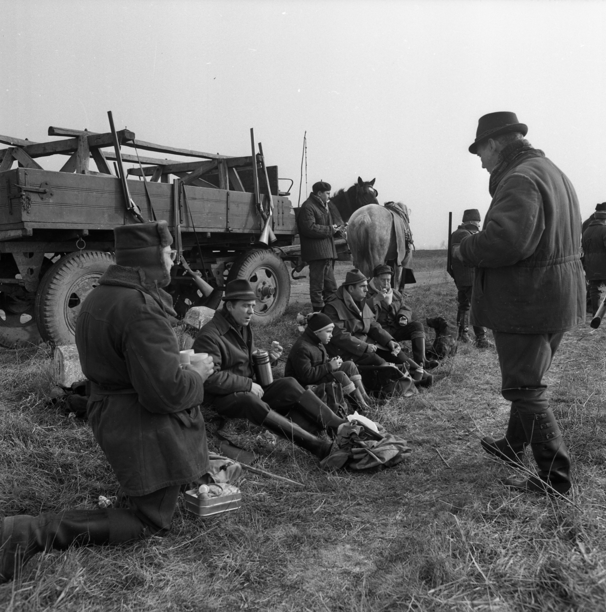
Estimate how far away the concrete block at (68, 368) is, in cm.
473.8
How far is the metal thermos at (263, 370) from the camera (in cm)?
412.5
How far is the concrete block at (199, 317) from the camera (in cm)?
650.4
